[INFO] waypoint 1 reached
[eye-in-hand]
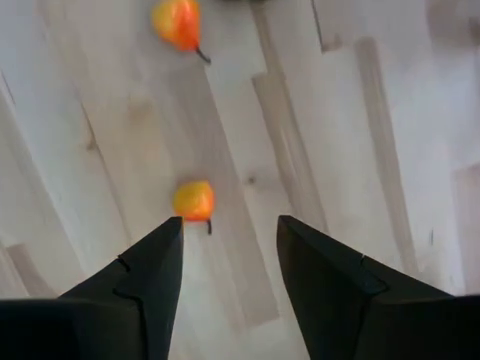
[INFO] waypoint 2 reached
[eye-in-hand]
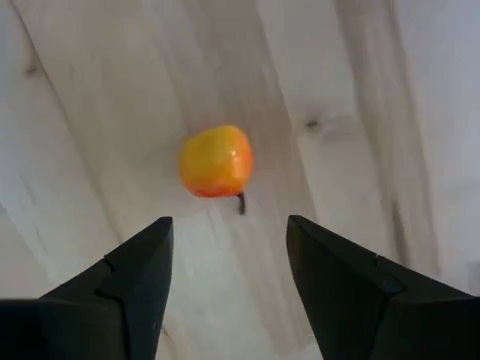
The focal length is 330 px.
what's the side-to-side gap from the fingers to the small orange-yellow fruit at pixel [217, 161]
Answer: left: 0.7 centimeters
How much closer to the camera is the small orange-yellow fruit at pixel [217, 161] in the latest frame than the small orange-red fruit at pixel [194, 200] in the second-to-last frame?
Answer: 10.0 centimeters
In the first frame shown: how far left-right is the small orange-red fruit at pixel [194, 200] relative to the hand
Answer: left: 1.9 centimeters
